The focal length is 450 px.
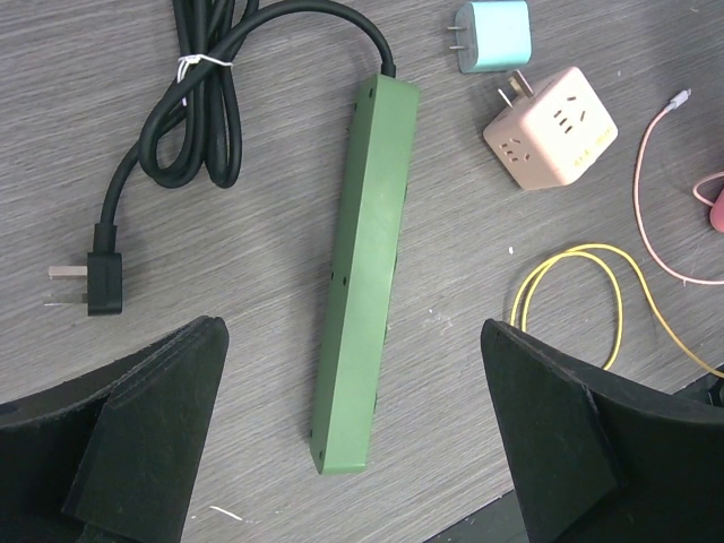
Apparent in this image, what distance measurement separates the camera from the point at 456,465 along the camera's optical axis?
34.9 centimetres

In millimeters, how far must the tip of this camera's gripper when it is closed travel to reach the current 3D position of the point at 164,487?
71

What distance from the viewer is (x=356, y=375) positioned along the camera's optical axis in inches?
10.68

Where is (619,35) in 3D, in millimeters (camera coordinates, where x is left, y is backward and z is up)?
(-207, -354, 192)

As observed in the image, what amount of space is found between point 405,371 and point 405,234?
0.331 ft

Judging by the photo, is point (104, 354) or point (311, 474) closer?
point (104, 354)

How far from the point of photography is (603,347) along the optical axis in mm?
379

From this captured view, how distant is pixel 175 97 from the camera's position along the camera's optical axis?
232 mm

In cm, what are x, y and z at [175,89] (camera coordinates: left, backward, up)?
(9.9, -23.2, 9.7)

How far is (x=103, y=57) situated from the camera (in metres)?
0.26

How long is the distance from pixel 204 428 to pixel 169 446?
0.084ft

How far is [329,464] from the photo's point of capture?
272mm

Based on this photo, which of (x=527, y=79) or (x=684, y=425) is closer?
(x=684, y=425)

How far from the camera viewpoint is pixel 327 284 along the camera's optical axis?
1.006ft

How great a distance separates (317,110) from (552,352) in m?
0.24

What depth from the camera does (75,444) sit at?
0.07 meters

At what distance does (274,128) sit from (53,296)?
168mm

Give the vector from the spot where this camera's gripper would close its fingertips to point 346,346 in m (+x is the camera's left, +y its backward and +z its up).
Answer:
(0.007, -0.118, -0.025)

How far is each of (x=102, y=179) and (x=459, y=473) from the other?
1.078 ft

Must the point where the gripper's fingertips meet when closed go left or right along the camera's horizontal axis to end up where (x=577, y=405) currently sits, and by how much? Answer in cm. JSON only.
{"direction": "right", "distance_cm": 4.5}

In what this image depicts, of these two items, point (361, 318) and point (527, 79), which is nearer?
point (361, 318)

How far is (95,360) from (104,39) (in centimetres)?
19.1

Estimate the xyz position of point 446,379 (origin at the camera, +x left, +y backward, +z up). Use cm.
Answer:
(-6.3, -33.9, -8.1)

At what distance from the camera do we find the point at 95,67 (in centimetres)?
25.6

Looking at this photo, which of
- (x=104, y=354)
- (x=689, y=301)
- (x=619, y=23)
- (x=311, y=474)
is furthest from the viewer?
(x=689, y=301)

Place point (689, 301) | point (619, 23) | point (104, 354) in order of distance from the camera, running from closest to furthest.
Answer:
point (104, 354), point (619, 23), point (689, 301)

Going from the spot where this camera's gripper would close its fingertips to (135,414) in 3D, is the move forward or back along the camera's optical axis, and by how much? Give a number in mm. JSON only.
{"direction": "back", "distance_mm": 60}
